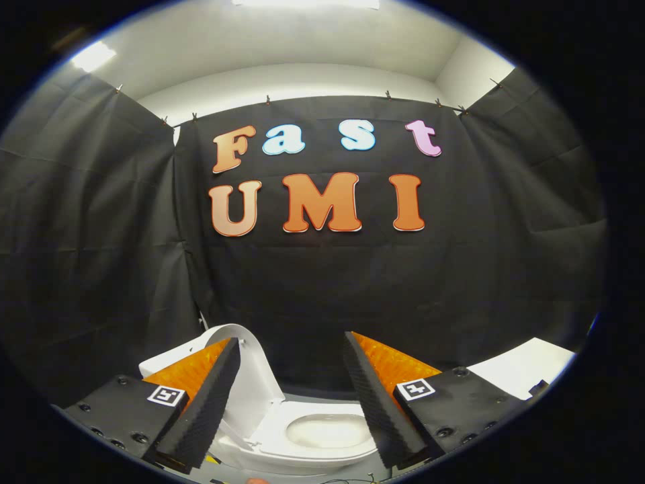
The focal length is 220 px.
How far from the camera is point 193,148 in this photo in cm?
114.3

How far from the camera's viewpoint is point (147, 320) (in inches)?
34.20

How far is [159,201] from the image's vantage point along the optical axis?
1.03 metres

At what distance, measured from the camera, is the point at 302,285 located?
105.4 cm

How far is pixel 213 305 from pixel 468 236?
1.51 metres

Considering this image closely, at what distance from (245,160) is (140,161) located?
0.65m

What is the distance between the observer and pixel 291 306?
106.0 centimetres

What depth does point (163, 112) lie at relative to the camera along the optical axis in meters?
1.22

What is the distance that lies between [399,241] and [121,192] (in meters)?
1.45

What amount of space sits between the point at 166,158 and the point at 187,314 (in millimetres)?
1165

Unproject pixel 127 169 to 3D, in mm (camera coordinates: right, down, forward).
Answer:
(-1031, -483, 778)

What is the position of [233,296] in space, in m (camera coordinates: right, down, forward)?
(-0.485, 0.347, 1.107)

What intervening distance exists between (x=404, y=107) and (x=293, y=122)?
0.70 m

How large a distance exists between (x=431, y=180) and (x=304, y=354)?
4.113 ft

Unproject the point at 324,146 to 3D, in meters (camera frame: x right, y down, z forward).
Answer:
(0.024, -0.578, 1.065)

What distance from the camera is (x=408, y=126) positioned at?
1.04 m

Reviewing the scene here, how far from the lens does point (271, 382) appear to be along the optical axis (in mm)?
592

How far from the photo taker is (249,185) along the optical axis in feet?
3.57
